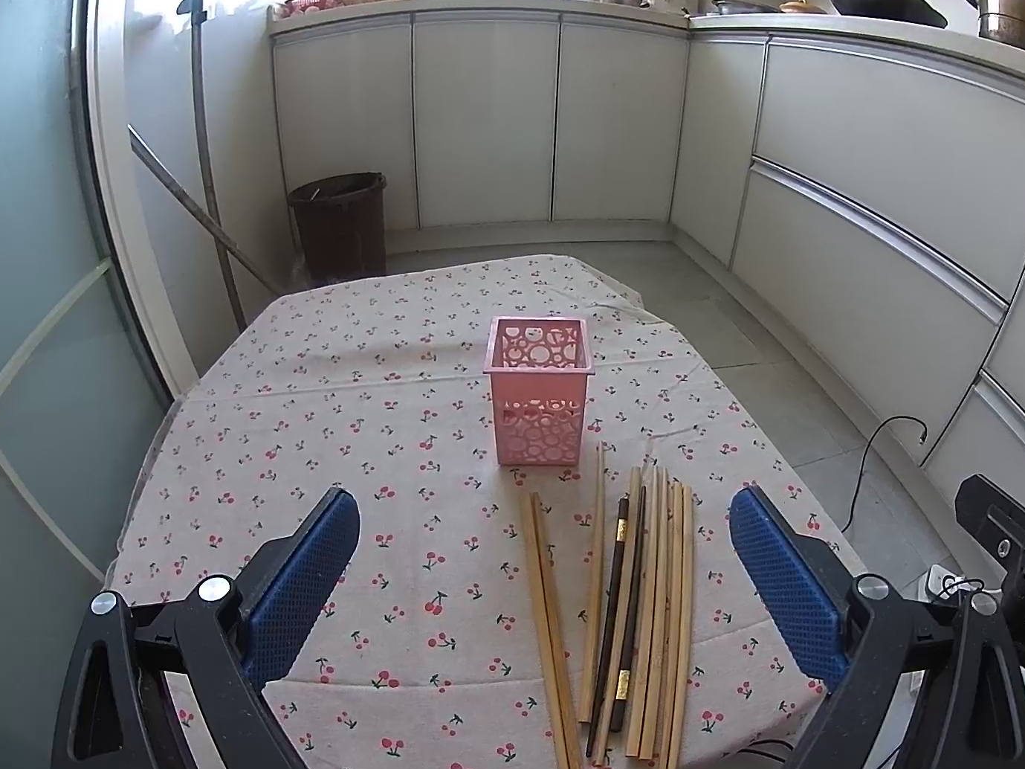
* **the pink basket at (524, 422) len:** 12 centimeters.
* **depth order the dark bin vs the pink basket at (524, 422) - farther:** The dark bin.
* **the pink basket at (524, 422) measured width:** 7 centimeters.
